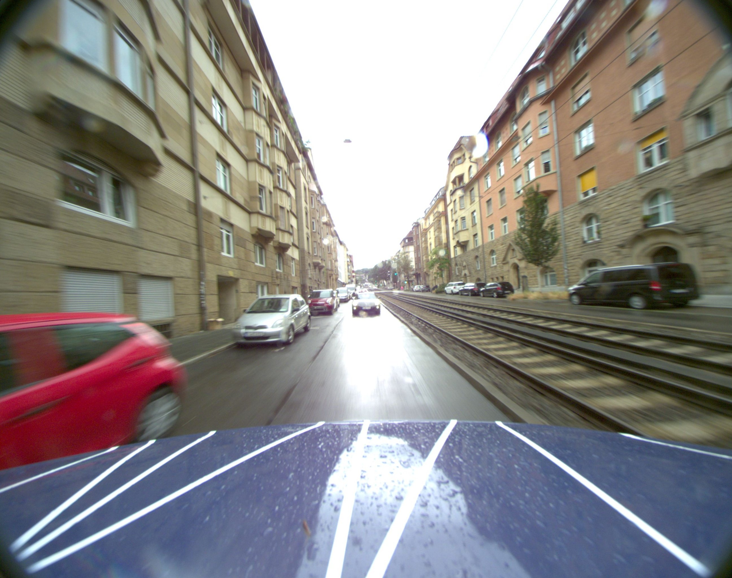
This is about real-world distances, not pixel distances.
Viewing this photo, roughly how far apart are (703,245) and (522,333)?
41.8 ft

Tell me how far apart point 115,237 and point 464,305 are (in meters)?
17.9

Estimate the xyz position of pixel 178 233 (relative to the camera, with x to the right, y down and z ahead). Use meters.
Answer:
(-6.95, -2.15, 9.44)

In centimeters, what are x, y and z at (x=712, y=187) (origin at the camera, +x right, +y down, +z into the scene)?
(1591, -480, 1187)

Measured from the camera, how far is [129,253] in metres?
7.40

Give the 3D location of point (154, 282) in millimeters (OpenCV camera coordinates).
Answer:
(-6979, -297, 8417)

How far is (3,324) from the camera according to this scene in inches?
188

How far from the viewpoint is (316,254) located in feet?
114

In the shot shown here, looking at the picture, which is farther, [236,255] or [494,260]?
[494,260]

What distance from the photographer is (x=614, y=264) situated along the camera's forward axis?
1674 cm

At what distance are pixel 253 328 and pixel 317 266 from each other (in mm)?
31087

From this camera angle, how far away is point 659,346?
5.94m

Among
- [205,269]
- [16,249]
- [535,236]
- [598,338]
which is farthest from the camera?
[535,236]

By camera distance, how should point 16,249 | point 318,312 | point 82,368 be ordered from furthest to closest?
point 318,312
point 16,249
point 82,368

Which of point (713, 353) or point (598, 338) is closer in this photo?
point (713, 353)

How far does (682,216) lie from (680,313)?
23.0 ft

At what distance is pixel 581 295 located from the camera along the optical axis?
1379 cm

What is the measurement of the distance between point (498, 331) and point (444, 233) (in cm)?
4542

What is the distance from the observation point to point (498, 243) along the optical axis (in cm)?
3088

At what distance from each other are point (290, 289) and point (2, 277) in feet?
58.3

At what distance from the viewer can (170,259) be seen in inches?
355

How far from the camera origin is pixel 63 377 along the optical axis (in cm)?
213

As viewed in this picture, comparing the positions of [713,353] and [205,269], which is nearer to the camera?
[713,353]
